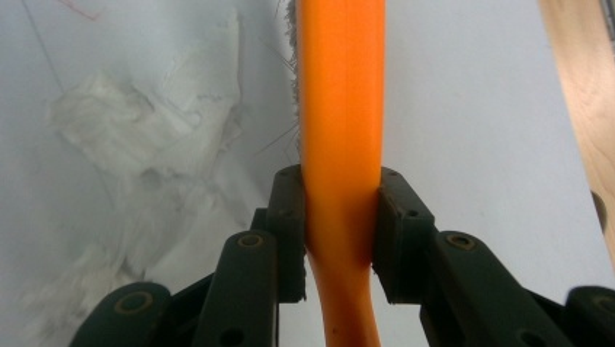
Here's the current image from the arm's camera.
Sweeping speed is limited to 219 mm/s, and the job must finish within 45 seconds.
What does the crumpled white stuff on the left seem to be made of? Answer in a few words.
Thin tissue paper
distance from camera to the small hand brush at (342, 109)? Measure in m. Just the number.
0.083
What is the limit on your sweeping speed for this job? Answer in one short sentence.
My sweeping speed is limited to 219 mm/s.
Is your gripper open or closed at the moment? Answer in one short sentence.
My gripper is closed on an orange object.
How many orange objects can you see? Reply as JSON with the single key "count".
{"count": 1}
